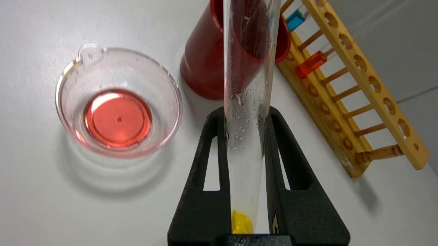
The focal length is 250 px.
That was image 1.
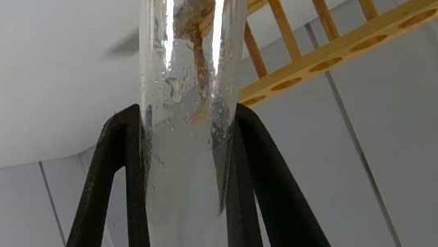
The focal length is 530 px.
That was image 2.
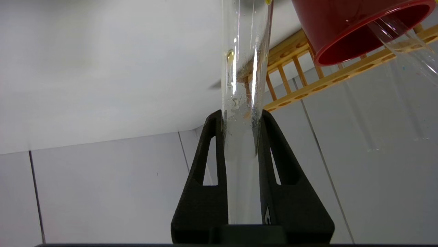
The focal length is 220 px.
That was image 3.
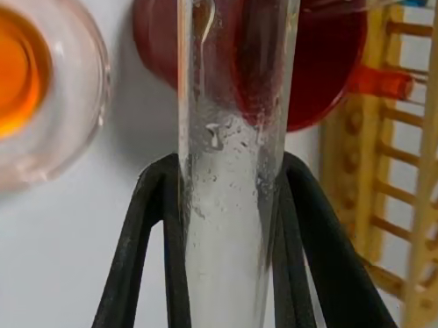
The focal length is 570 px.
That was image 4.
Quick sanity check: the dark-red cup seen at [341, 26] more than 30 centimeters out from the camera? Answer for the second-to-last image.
Nope.
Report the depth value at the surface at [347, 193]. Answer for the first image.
32.5 centimeters.
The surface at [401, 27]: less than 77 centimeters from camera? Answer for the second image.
Yep.
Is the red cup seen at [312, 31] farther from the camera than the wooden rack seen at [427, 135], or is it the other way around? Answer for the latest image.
The wooden rack.
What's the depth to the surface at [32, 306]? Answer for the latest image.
30.5 centimeters.
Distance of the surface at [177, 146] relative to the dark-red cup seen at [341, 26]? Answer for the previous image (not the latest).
65.9 centimeters.
